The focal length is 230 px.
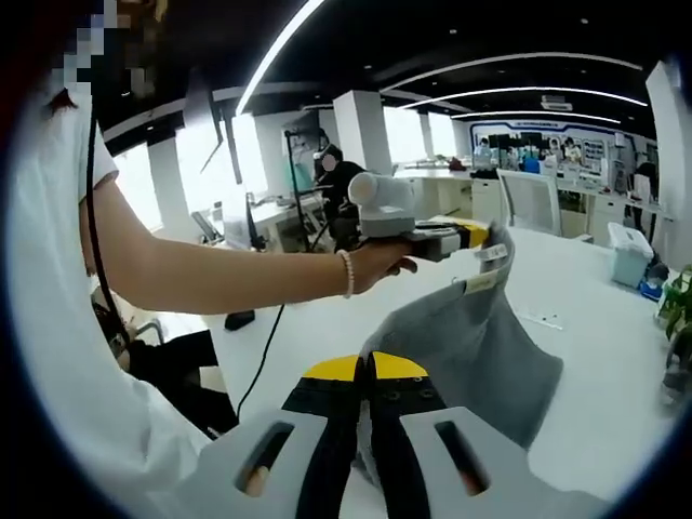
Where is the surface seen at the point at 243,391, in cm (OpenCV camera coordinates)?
(-22.3, 27.5, 34.4)

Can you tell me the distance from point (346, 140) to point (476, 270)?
4.532 metres

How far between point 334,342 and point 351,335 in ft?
0.133

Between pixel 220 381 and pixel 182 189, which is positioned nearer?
pixel 220 381

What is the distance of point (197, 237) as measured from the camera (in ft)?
12.352

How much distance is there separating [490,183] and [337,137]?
3.626m

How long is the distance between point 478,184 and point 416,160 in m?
3.214

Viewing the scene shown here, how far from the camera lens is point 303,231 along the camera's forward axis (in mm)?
2080

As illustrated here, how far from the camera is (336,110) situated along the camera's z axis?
4.302 meters

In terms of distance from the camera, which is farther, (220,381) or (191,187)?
(191,187)

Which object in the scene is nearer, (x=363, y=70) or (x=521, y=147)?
(x=363, y=70)

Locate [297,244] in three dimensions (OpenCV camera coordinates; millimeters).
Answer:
(-800, -92, 2972)

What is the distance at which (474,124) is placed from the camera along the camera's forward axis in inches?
216.32

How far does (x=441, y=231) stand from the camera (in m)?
0.264

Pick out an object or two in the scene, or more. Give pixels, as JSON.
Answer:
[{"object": "table", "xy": [606, 378]}, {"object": "towel", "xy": [476, 346]}]

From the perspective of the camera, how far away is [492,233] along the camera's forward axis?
0.931ft

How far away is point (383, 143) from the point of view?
14.611ft

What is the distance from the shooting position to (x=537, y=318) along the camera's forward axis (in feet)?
1.256
